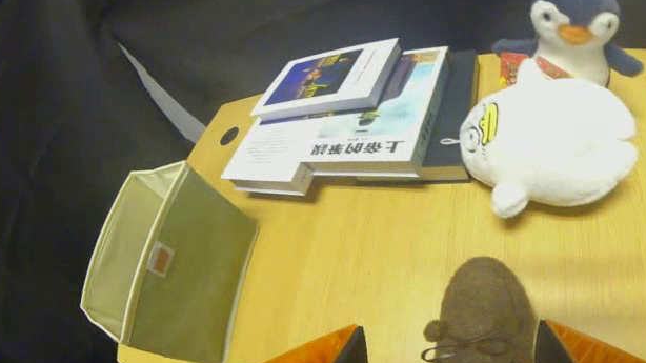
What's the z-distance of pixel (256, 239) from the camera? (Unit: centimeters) 52.3 cm
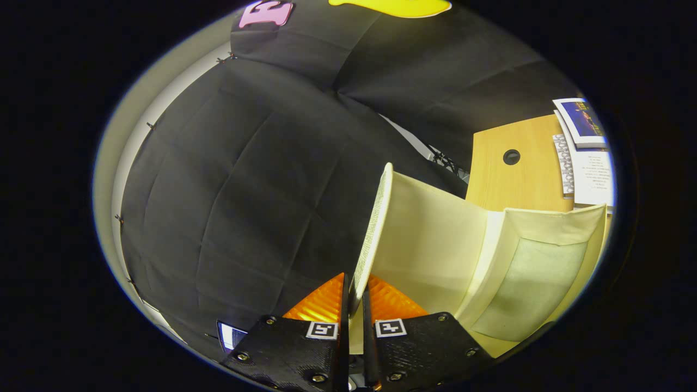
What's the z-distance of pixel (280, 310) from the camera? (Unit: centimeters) 59.1 cm
